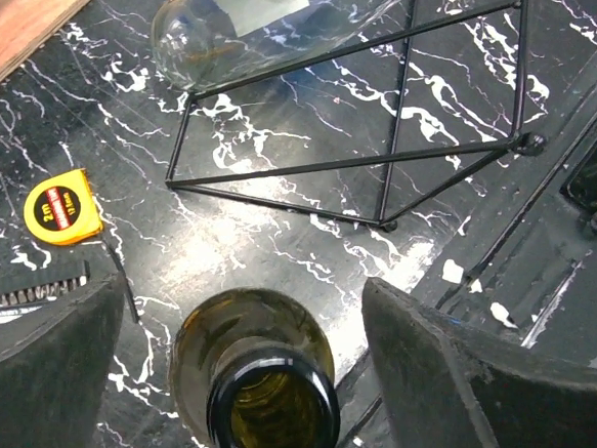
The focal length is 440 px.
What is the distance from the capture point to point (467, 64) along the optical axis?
0.463m

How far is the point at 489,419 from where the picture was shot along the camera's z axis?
76 millimetres

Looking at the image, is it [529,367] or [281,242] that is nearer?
[529,367]

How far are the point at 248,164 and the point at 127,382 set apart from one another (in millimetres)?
215

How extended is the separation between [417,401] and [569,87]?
47.4cm

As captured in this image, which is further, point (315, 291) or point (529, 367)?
point (315, 291)

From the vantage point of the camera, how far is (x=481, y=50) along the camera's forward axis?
0.469 m

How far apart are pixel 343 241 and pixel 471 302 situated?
0.126m

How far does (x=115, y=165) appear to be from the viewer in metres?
0.386

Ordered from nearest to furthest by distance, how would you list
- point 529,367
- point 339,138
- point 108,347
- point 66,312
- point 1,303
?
1. point 529,367
2. point 66,312
3. point 108,347
4. point 1,303
5. point 339,138

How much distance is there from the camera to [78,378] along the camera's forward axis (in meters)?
0.104

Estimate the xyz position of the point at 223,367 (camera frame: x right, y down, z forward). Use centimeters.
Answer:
(-1.7, 3.2, 9.8)

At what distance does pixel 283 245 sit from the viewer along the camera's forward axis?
39.3cm

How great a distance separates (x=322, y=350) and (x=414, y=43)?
367 mm

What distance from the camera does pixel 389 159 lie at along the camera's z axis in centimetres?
41.6

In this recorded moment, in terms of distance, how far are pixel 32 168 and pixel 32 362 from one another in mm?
356

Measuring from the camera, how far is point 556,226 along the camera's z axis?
439mm

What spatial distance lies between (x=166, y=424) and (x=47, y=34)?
1.227ft

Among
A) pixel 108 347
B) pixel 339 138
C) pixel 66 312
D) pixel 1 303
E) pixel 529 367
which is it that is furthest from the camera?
pixel 339 138

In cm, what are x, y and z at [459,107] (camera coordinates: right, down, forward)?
(15.4, -11.3, 45.0)

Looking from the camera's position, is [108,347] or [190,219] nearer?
[108,347]

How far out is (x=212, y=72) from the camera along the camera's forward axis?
14.56 inches

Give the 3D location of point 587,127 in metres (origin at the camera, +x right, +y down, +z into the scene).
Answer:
(0.281, -0.094, 0.467)
